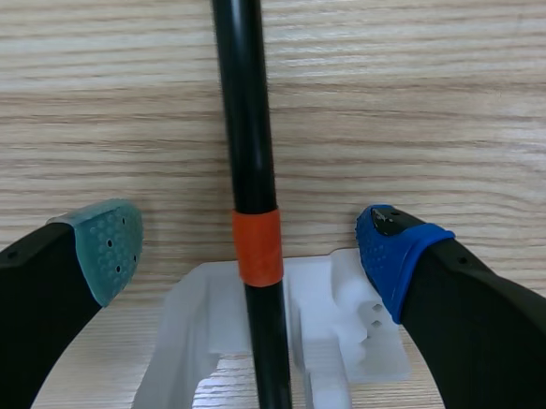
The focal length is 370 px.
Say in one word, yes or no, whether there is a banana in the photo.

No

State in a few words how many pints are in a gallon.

8 pints

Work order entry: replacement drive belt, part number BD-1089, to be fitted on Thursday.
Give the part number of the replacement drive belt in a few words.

BD-1089

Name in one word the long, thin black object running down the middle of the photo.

Rod

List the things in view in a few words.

black rod with orange band, white plastic holder, two gripper fingers, wooden surface

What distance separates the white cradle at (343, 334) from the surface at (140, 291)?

8.1cm

